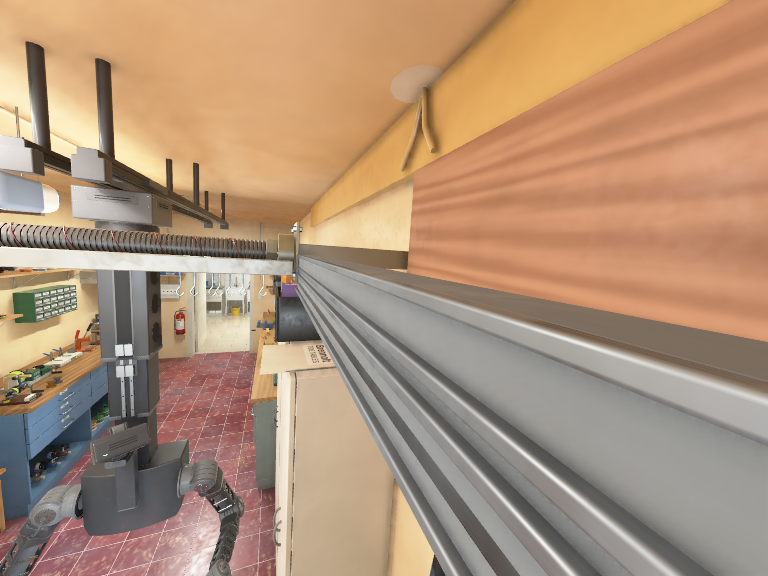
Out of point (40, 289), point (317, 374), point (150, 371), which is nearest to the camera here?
point (317, 374)

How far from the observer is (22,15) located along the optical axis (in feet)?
2.12

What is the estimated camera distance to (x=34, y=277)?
2751mm

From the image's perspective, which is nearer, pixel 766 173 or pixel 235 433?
pixel 766 173

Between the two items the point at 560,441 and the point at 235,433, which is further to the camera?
the point at 235,433

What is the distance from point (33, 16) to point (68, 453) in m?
3.78

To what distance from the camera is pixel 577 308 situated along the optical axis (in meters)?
0.10

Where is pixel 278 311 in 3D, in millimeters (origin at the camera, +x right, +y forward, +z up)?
(-448, 1211, -100)

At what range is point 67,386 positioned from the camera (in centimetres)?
256.4

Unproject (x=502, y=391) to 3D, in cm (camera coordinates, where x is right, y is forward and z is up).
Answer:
(3.8, 9.1, -3.3)

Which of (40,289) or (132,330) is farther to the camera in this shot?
(40,289)

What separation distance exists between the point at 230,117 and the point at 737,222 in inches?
54.25

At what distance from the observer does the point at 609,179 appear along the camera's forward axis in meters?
0.37

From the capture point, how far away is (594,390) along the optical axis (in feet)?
0.21

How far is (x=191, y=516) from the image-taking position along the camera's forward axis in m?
2.34

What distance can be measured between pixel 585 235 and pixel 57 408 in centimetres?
392.3

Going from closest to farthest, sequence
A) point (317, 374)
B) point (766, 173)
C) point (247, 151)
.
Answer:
point (766, 173)
point (317, 374)
point (247, 151)

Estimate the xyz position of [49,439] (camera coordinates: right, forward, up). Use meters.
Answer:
(-2.816, 2.400, -1.275)

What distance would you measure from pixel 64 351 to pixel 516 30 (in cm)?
491.0

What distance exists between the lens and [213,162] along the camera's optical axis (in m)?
1.73

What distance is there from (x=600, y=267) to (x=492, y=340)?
1.260ft

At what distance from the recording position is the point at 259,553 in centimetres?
209.1

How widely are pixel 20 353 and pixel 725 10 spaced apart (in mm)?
4724
